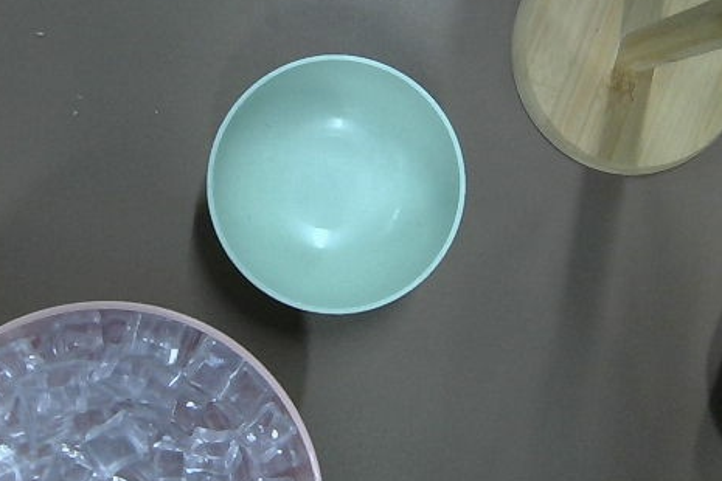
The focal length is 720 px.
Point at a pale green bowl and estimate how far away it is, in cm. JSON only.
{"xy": [336, 171], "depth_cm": 41.8}
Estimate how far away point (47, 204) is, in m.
0.413
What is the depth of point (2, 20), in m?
0.414
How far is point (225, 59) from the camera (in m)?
0.425
